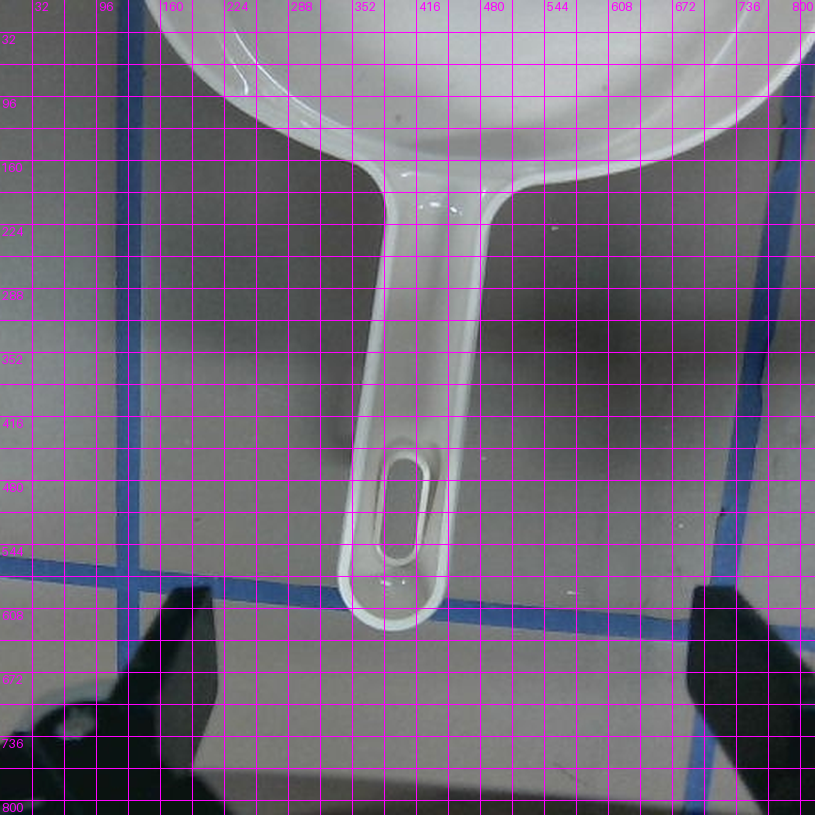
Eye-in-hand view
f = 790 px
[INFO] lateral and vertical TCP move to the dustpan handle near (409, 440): 0.9cm to the left and 1.1cm up
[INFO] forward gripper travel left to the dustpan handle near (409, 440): 8.3cm
